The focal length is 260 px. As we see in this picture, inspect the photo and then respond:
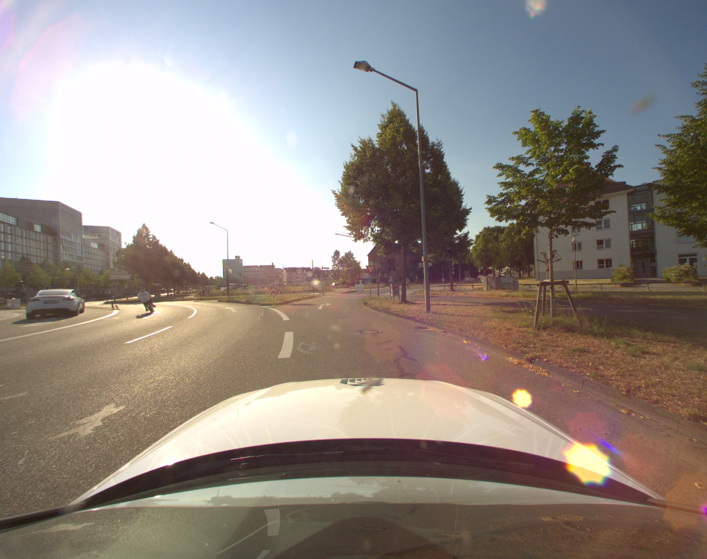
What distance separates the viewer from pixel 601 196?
5.77 meters

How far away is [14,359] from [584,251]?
51.9 meters

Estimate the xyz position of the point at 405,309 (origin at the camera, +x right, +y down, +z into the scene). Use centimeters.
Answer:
(224, 149, 1254)

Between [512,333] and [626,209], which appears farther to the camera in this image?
[626,209]

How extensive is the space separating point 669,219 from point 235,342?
54.1 feet

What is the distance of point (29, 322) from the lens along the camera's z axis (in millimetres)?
13328

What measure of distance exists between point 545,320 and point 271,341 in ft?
23.5

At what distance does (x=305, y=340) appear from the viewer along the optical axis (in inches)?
277

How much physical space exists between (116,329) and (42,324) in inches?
258

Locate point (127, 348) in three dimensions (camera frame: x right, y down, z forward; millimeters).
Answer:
(-5905, 1769, 6759)

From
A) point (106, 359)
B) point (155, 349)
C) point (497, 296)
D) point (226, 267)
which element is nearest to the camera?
point (106, 359)

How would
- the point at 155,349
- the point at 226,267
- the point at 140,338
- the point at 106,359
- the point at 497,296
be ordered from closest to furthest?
the point at 106,359 < the point at 155,349 < the point at 140,338 < the point at 497,296 < the point at 226,267

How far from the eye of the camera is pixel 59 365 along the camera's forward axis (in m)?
5.42

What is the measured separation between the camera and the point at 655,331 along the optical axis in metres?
6.10

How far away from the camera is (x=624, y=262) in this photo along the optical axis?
3525 centimetres

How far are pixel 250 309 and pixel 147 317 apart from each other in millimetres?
5179

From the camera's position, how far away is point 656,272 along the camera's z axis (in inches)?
1335

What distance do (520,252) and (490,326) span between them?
251ft

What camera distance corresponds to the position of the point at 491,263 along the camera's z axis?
58.3 metres

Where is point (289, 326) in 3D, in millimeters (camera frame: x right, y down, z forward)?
(-2449, 1713, 9429)

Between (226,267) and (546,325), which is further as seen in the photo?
(226,267)

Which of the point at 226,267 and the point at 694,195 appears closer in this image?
the point at 694,195

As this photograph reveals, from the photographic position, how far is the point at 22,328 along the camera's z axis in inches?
445
